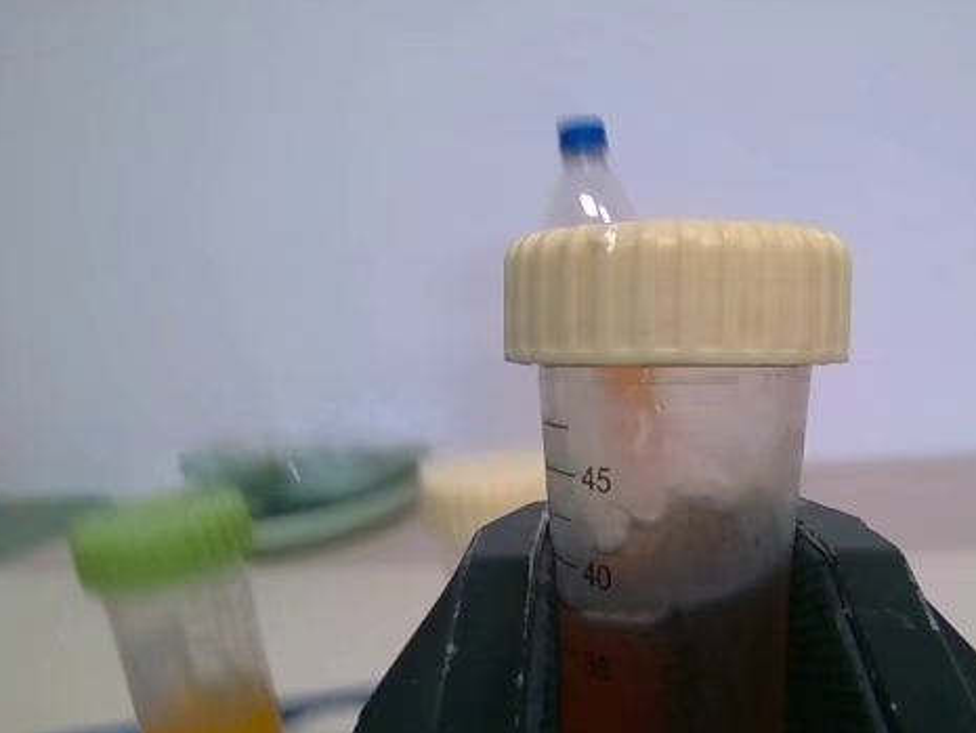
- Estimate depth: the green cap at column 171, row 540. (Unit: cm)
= 16.1
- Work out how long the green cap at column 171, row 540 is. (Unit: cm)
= 3.4
